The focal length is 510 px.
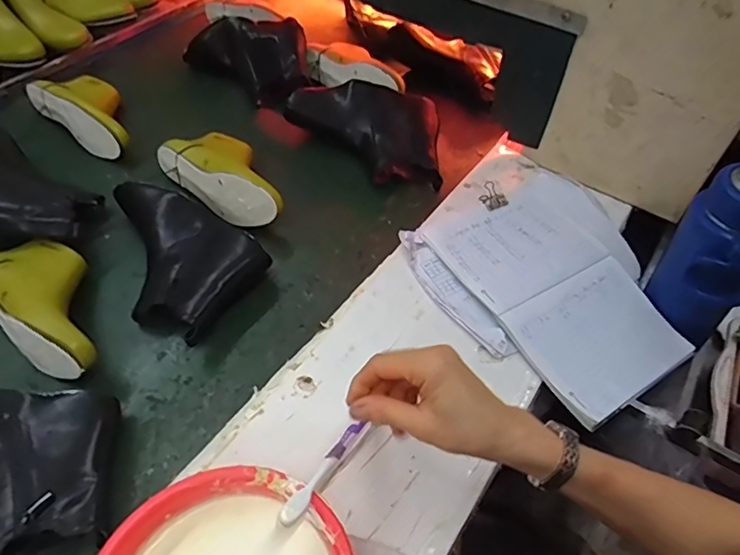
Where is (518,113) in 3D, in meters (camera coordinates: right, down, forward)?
(0.225, -0.249, 0.764)

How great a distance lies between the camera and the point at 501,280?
2.052ft

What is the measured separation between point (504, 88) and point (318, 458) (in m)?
0.58

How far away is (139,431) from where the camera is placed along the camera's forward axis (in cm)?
55.6

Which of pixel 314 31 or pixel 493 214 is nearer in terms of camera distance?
pixel 493 214

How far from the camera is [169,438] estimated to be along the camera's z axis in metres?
0.55

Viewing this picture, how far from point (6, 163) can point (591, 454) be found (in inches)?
31.79

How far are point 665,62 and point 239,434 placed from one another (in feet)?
2.06

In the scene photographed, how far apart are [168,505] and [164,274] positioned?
0.30m

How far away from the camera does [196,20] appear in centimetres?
108.8

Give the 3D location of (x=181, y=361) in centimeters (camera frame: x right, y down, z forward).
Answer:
(-21.8, 9.7, 60.8)

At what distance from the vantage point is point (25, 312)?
0.56m

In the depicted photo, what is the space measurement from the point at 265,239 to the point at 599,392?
0.47 meters

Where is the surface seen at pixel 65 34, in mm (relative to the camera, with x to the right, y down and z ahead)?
(-542, -434, 948)

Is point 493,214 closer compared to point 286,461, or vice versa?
point 286,461

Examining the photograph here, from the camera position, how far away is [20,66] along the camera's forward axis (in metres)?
0.93

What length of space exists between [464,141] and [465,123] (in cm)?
6.4

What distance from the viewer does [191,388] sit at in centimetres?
58.4

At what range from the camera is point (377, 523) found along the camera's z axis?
47.4 cm

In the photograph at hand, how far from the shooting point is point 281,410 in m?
0.53

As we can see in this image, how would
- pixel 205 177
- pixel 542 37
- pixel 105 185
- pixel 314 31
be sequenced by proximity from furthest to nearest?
pixel 314 31 > pixel 105 185 > pixel 205 177 > pixel 542 37

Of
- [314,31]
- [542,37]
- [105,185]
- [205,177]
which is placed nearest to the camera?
[542,37]

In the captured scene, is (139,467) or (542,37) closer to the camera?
(139,467)
